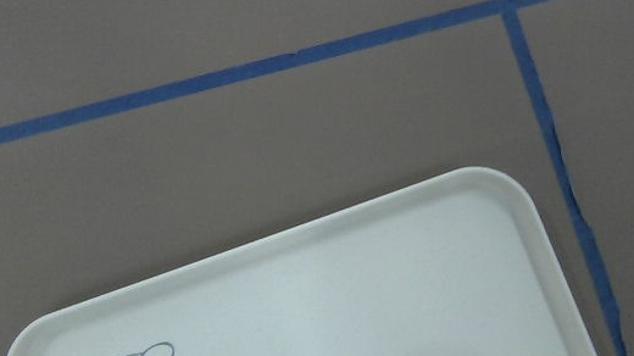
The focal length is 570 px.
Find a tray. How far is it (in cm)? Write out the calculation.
Location: (404, 329)
Edge pixels: (10, 350), (577, 311)
Apparent size = √((577 − 10)² + (350 − 311)²) = 568 px
True size ≈ 31.5 cm
Distance = focal length × true size / apparent size = 570 × 31.5 / 568 = 31.6 cm
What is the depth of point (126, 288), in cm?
31.4
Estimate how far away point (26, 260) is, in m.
0.327
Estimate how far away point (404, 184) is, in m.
0.333
